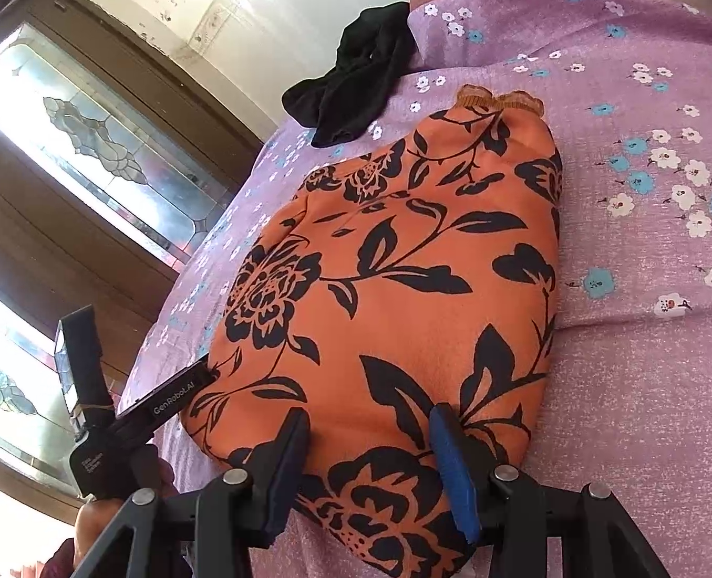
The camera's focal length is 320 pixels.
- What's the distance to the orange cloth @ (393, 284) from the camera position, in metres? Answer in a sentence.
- The orange cloth @ (393, 284) is at a depth of 0.138 metres.
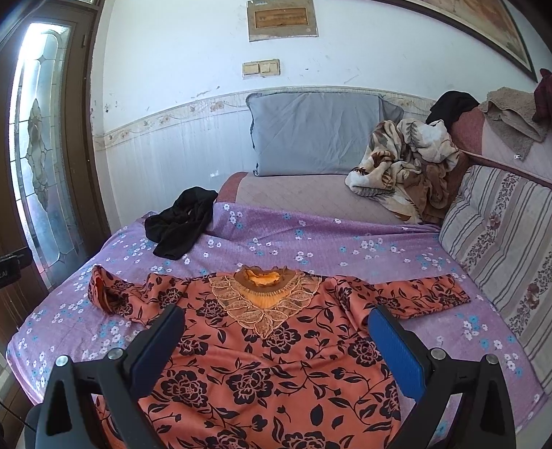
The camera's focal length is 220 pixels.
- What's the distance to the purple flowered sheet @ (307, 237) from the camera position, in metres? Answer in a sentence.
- The purple flowered sheet @ (307, 237) is at a depth of 0.722 metres.
